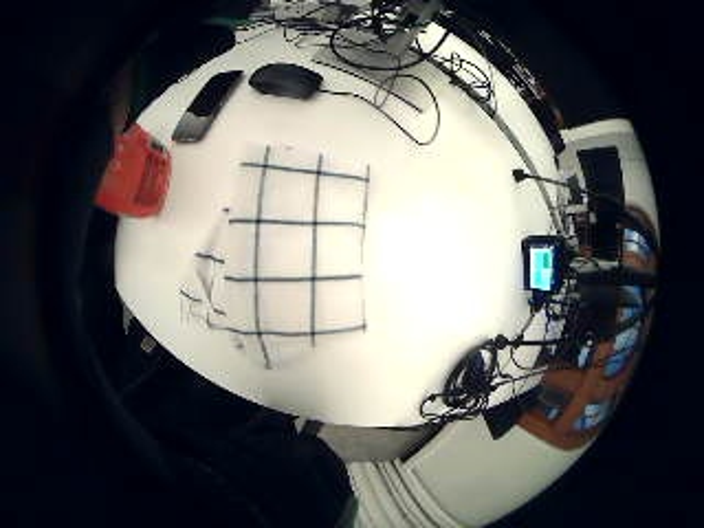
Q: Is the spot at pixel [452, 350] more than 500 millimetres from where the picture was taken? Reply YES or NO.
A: NO
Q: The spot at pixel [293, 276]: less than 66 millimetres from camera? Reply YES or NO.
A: NO
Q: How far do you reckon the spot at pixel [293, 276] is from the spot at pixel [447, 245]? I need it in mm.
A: approx. 214 millimetres
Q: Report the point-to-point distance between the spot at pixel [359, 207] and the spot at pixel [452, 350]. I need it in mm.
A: approx. 283 millimetres
